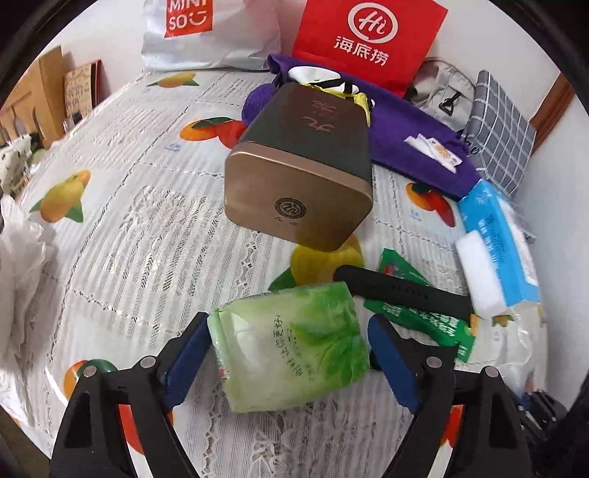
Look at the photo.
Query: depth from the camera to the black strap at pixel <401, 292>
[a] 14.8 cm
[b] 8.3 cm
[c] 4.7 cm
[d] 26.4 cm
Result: [a] 14.8 cm
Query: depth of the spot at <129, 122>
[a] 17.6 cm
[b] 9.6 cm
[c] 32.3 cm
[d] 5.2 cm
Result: [a] 17.6 cm
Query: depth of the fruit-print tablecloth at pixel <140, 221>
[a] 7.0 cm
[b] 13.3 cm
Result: [b] 13.3 cm
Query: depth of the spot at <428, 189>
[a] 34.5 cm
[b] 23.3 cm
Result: [b] 23.3 cm
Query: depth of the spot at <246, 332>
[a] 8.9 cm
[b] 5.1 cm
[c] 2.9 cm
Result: [a] 8.9 cm
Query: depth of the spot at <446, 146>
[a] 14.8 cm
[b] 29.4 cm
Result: [b] 29.4 cm
